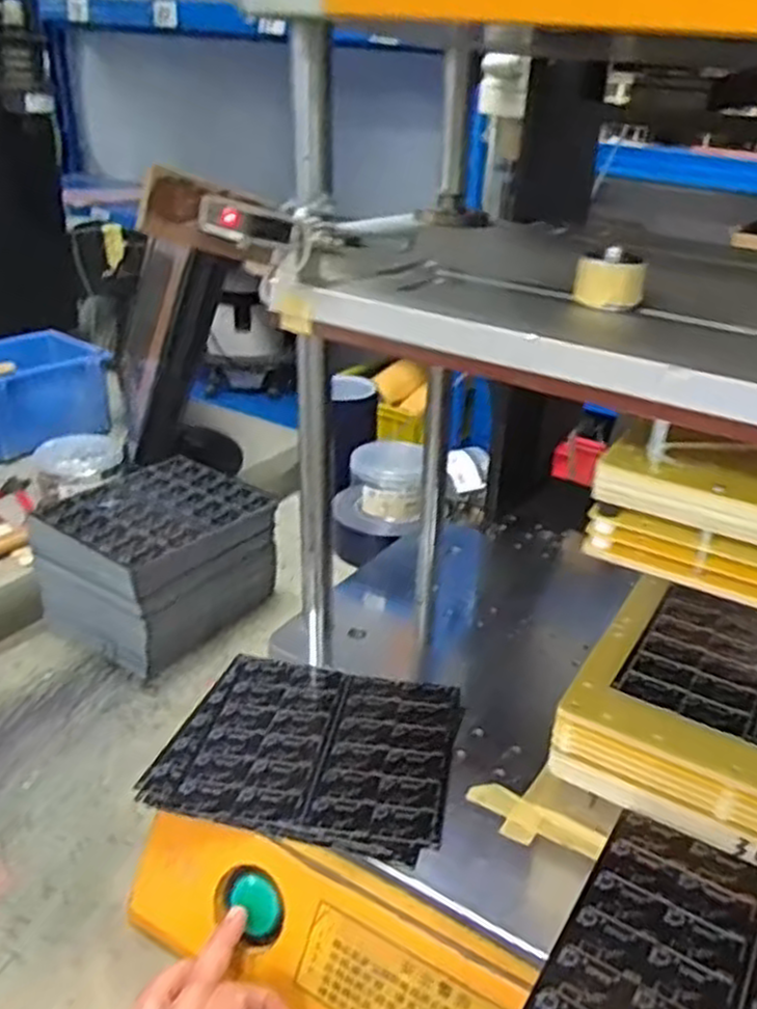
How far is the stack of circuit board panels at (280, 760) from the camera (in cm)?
54.0
